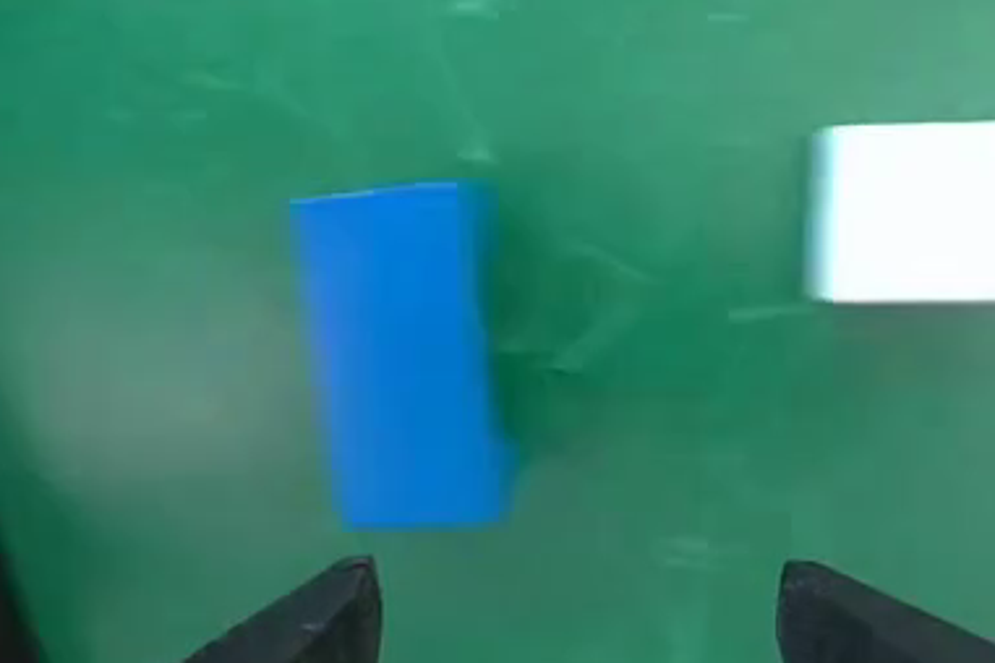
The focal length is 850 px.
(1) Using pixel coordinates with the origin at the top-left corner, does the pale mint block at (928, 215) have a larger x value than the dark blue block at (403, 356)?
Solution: yes
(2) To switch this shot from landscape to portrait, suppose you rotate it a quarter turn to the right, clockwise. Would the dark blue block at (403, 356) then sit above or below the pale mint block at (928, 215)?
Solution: above
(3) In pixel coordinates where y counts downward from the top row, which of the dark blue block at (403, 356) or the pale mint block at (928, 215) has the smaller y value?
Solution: the pale mint block
